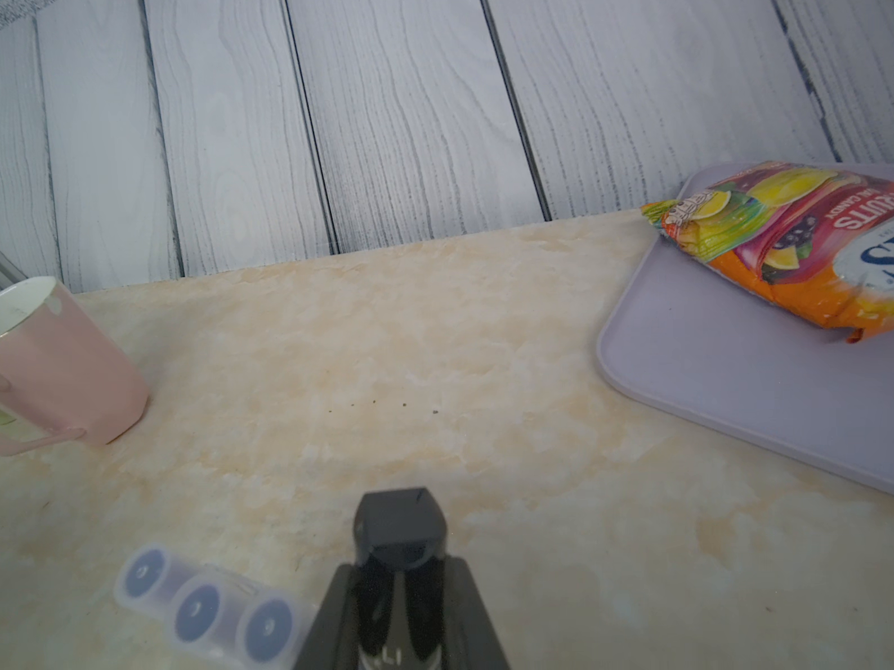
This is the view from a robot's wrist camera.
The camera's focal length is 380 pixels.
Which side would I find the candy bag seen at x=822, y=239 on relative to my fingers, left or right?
right
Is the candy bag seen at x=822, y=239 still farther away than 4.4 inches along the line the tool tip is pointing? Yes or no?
yes
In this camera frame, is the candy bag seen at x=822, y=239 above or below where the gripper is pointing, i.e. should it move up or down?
up
